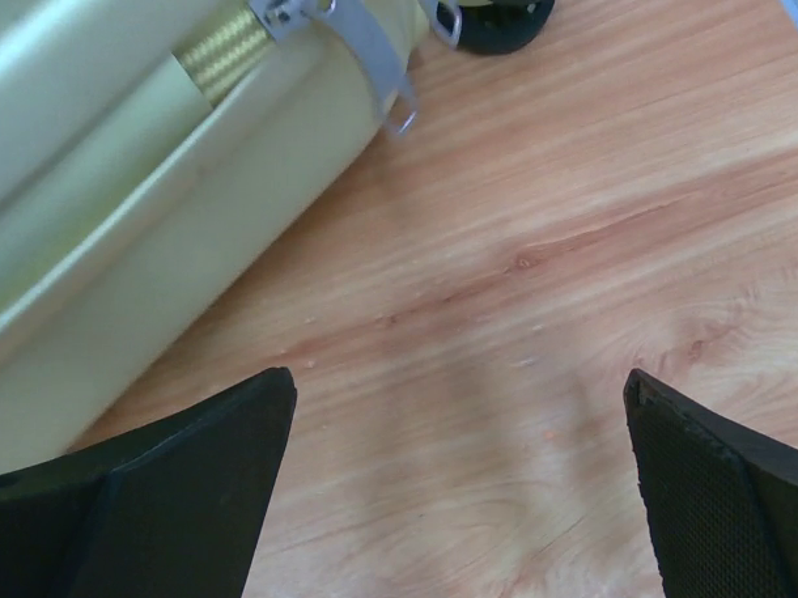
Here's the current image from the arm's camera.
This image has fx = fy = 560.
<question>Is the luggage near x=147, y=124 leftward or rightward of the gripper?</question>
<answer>left</answer>
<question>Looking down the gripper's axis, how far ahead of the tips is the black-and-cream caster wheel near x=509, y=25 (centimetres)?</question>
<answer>16 centimetres</answer>
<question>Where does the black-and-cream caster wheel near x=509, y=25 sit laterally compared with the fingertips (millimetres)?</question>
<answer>right: 20 millimetres</answer>
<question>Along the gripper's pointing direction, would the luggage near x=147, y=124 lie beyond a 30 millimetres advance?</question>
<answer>no</answer>
